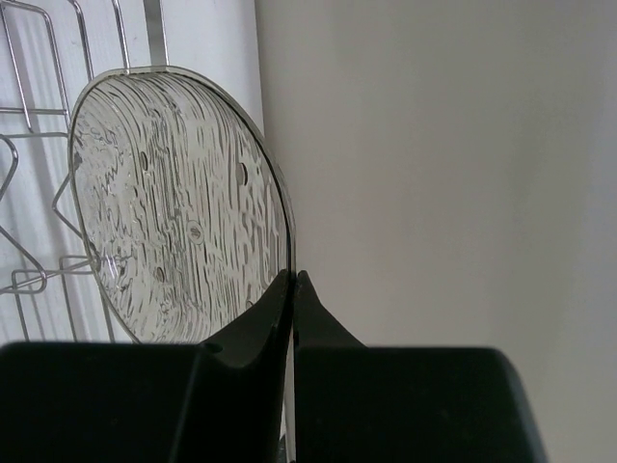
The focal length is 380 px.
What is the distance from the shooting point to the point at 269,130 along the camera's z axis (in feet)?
1.74

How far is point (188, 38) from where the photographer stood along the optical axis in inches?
15.27

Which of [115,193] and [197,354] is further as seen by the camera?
[115,193]

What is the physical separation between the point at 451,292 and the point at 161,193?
40.6cm

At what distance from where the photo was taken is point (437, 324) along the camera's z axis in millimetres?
501

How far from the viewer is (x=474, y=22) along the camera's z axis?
1.274 ft

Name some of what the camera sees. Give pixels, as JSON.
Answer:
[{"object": "glass plate", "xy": [174, 203]}]

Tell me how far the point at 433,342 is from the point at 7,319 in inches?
18.24

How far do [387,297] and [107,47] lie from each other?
42.3 centimetres

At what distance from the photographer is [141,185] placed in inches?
7.03

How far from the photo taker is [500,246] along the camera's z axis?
43.8cm

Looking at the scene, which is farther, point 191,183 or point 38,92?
point 38,92

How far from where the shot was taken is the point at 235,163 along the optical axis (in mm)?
150

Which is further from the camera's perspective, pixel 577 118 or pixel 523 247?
pixel 523 247

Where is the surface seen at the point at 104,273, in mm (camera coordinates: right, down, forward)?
(-116, 20, 212)

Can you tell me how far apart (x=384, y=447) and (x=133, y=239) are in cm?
19.1

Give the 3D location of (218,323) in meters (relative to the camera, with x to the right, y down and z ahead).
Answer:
(-0.043, 0.041, 0.179)

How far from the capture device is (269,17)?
1.591 ft
